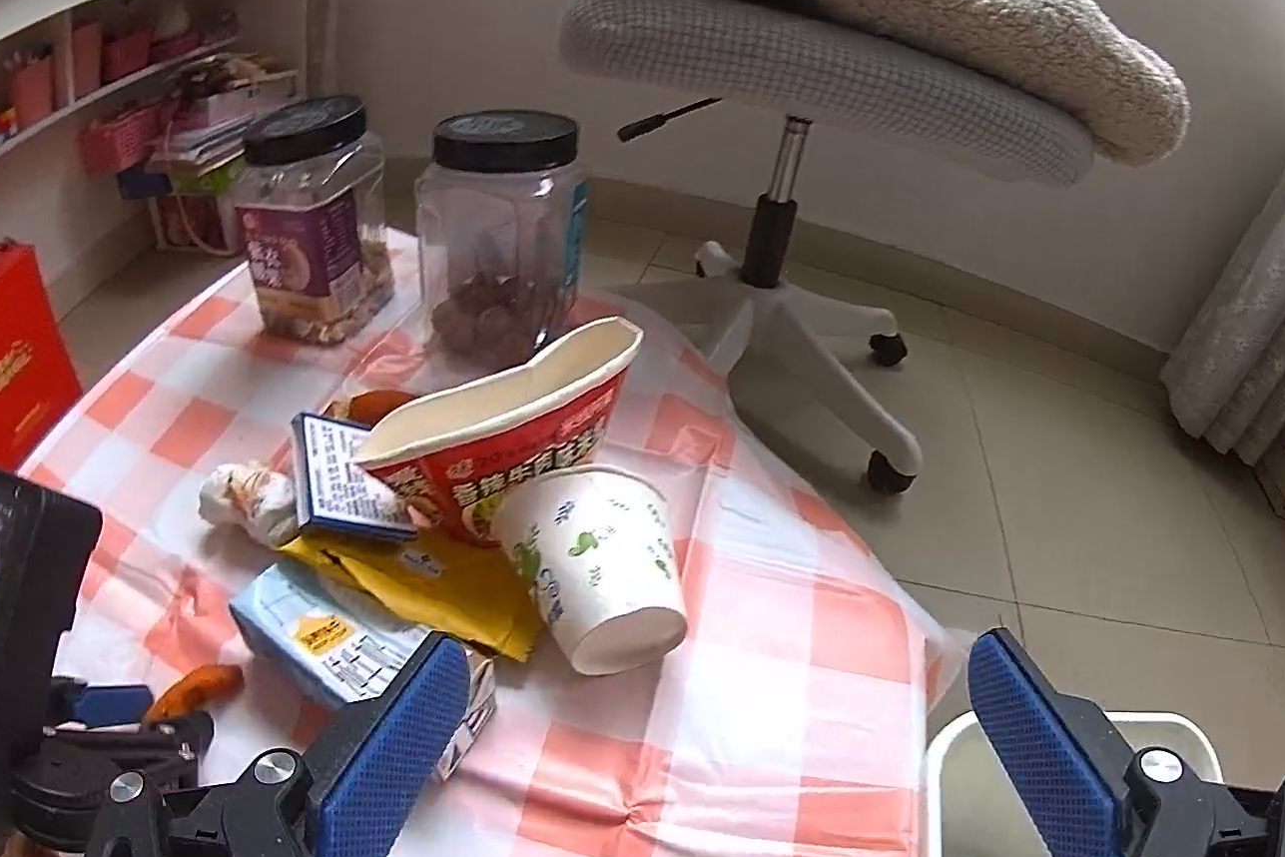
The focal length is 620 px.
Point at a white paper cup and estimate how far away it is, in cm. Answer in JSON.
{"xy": [585, 533], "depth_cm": 25.3}
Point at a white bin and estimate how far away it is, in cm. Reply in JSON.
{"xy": [973, 818], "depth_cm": 38.3}
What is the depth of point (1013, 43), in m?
0.339
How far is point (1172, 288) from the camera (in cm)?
108.8
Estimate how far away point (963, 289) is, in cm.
120.5
